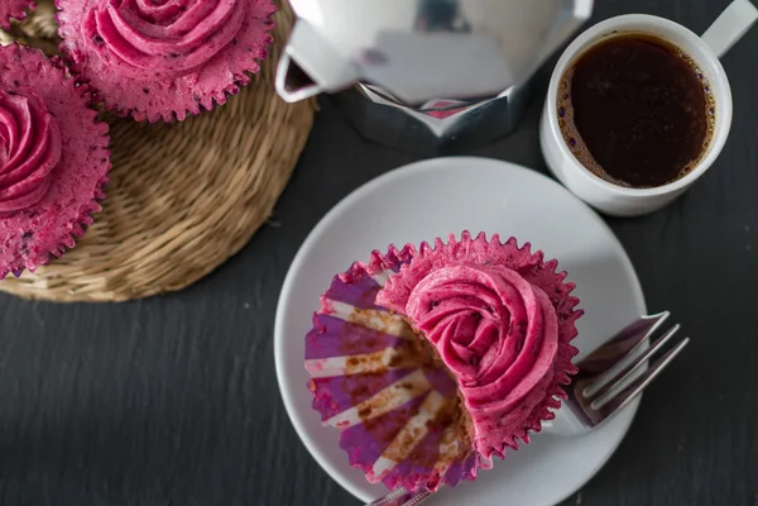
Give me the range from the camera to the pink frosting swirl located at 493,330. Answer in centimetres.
Close to 39.9 centimetres.
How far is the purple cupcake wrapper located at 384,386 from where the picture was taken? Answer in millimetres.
462 millimetres, roughly.
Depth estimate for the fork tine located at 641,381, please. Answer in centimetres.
That's 43.9 centimetres.
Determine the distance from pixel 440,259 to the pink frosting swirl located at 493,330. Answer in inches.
Estimated: 1.3 inches.
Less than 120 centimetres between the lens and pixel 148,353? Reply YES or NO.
YES
